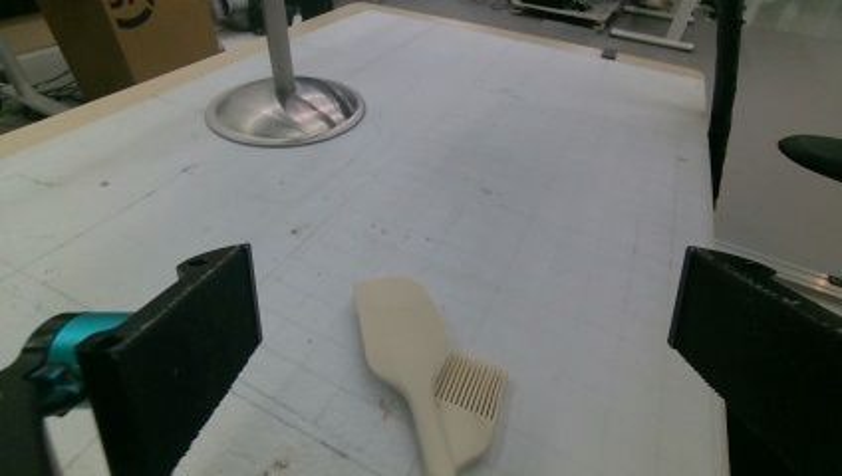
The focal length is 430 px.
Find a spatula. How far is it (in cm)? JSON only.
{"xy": [451, 391], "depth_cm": 20.2}
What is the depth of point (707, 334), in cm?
8.3
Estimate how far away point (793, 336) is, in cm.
6.5
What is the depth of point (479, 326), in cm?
23.9
